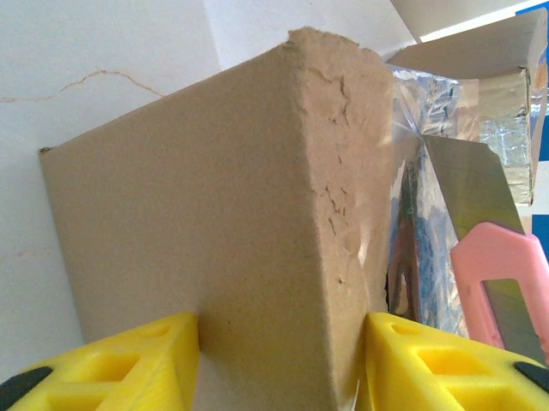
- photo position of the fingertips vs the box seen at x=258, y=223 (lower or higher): lower
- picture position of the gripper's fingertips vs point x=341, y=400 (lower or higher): higher
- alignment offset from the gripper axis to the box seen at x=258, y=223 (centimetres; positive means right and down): 0, -4
